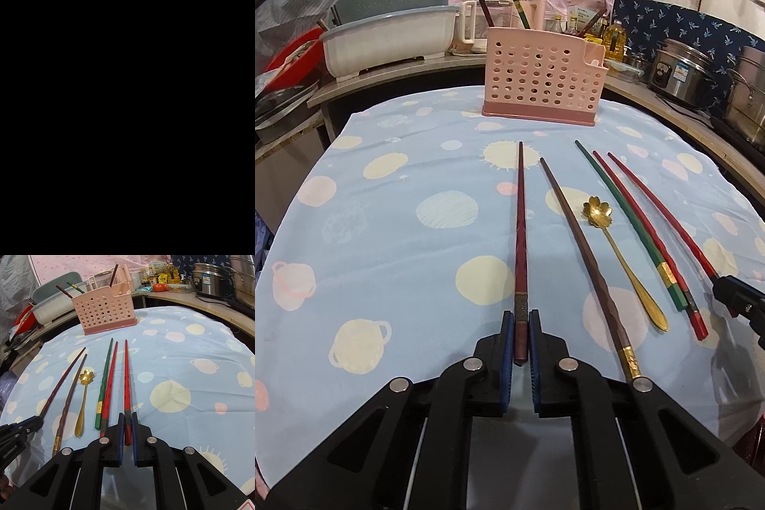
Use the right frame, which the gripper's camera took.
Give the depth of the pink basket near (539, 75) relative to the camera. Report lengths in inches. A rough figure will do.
11 in
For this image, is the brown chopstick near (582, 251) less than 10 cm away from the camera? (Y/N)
N
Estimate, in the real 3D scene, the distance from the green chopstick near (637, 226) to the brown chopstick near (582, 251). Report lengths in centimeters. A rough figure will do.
7 cm
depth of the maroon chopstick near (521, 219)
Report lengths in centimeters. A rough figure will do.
18 cm
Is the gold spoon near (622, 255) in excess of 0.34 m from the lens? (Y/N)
N
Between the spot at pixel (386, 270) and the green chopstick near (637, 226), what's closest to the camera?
the spot at pixel (386, 270)
